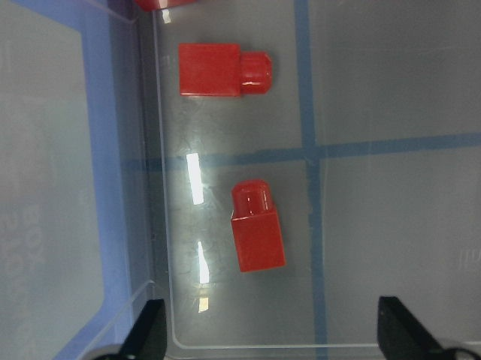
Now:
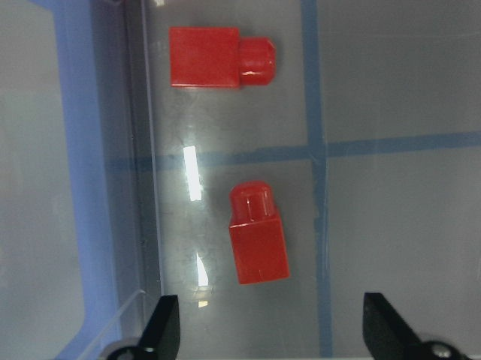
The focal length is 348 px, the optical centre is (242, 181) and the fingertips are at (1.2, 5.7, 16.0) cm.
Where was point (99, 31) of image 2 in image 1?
[117, 47]
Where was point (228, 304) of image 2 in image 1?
[231, 293]
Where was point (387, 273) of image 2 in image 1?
[377, 265]
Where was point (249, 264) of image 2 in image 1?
[249, 253]
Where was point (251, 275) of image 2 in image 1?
[251, 263]
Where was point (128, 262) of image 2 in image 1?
[140, 254]
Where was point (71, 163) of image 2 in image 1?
[94, 163]
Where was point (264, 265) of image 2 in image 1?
[262, 254]
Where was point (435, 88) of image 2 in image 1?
[419, 95]
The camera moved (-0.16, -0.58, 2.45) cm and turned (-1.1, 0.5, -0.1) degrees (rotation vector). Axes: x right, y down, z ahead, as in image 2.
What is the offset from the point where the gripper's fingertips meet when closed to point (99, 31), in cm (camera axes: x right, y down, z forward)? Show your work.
Match in image 1: (117, 47)
Lens distortion: small
Corrected for the turn = (117, 47) rotated by (1.1, -0.5, 0.1) degrees = (113, 39)
Shift in x = 113 - 99 = 14 px
Pixels from centre = 113 - 242 = -129 px
Depth = (focal length * move right - pixels from centre * move ahead) / shift = (348 * (-0.16) - (-129) * 2.45) / 14 = (-55.68 - (-316.05)) / 14 = 260.37 / 14 = 18.6 cm
Right of the camera = (x - centre x) * depth / focal length = (99 - 242) * 18.6 / 348 = -7.6 cm
Down from the camera = (y - centre y) * depth / focal length = (31 - 181) * 18.6 / 348 = -8.0 cm
Offset = (right, down, depth) - fingertips = (-7.6, -8.0, 18.6) - (1.2, 5.7, 16.0) = (-8.8, -13.7, 2.6) cm
Would closing now pinch that exact spot? no
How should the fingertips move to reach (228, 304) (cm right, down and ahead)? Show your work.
Match in image 1: (231, 293)
Lens distortion: small
Corrected for the turn = (231, 293) rotated by (1.1, -0.5, 0.1) degrees = (228, 286)
Shift in y = 286 - 304 = -18 px
Pixels from centre = 286 - 181 = 105 px
Depth = (focal length * move down - pixels from centre * move ahead) / shift = (348 * (-0.58) - 105 * 2.45) / (-18) = (-201.84 - 257.25) / (-18) = -459.09 / (-18) = 25.5 cm
Right of the camera = (x - centre x) * depth / focal length = (228 - 242) * 25.5 / 348 = -1.0 cm
Down from the camera = (y - centre y) * depth / focal length = (304 - 181) * 25.5 / 348 = 9.0 cm
Offset = (right, down, depth) - fingertips = (-1.0, 9.0, 25.5) - (1.2, 5.7, 16.0) = (-2.2, 3.3, 9.5) cm
Would closing now pinch that exact spot? no
